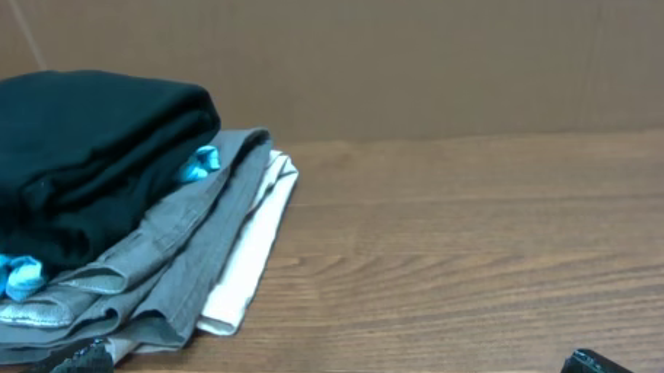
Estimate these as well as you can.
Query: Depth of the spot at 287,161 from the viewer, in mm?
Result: about 518 mm
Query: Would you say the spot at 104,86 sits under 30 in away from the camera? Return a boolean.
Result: true
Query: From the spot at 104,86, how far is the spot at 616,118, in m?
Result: about 0.573 m
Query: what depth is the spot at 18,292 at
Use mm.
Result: about 296 mm
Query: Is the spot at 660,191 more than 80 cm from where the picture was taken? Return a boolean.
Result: false
